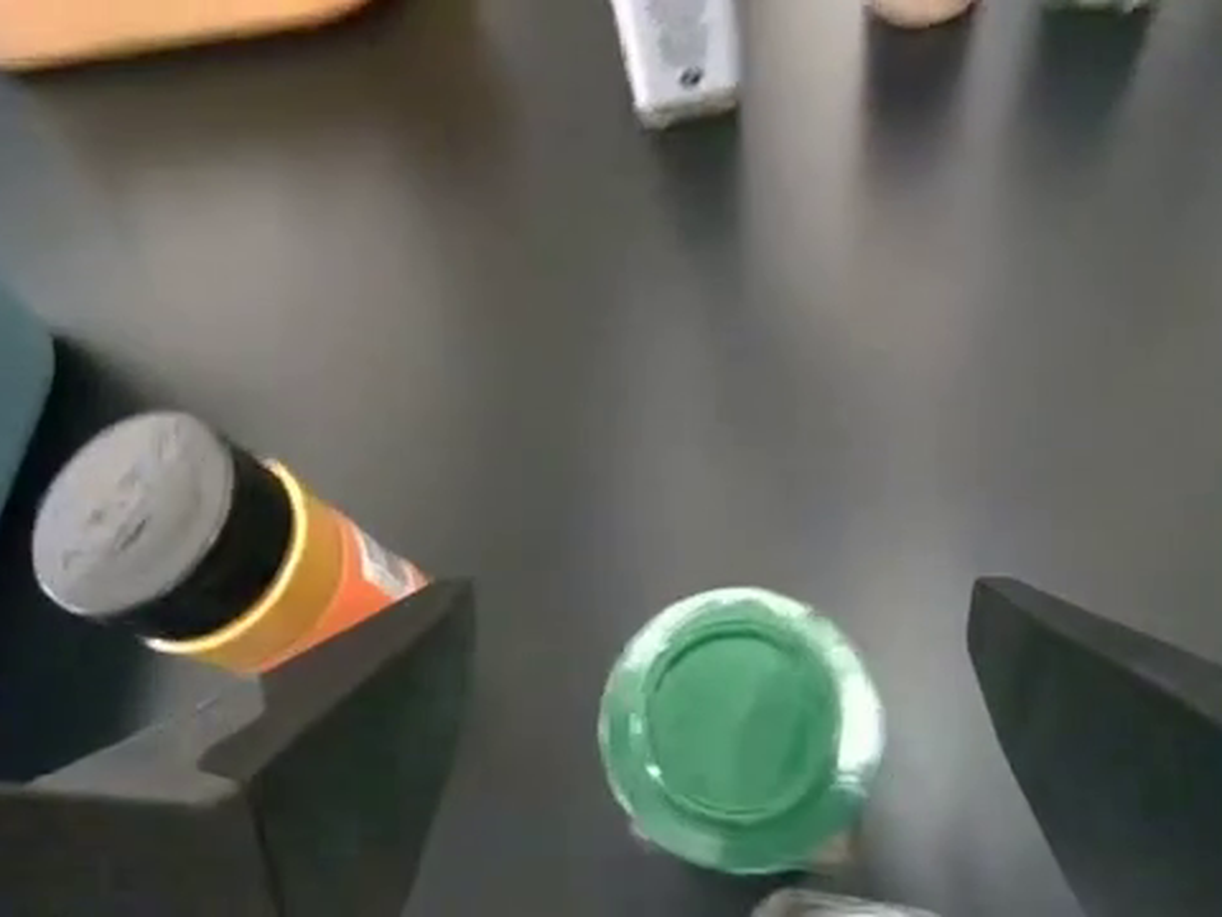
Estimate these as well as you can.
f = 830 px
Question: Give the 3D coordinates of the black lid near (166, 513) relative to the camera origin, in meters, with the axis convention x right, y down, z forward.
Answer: (-0.096, 0.009, 0.163)

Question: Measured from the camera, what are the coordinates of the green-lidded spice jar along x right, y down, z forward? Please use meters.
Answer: (0.015, 0.038, 0.132)

